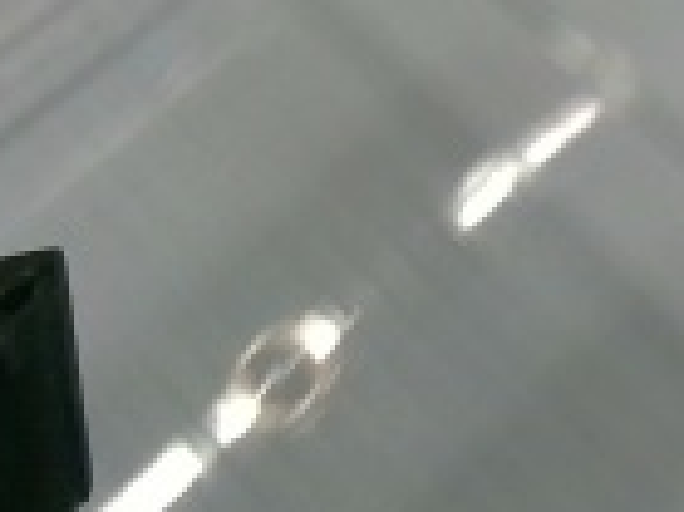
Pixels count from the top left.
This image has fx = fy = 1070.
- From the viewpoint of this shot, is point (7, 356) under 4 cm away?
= No
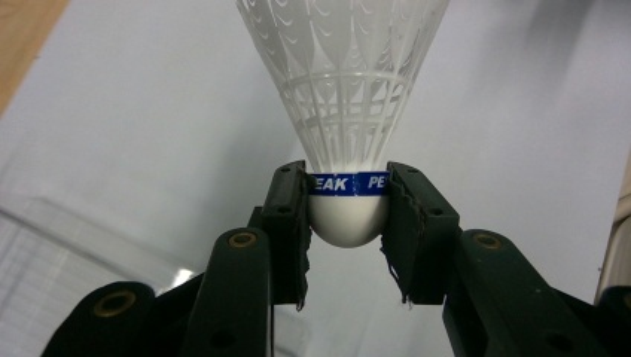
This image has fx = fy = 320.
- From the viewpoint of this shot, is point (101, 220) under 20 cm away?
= No
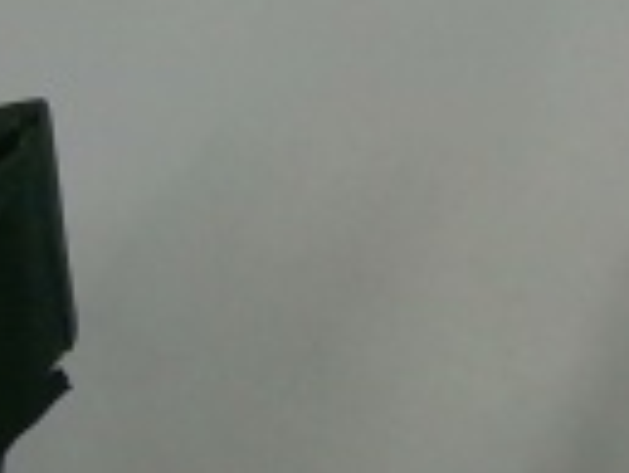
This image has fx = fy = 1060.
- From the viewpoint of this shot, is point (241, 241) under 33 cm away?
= Yes
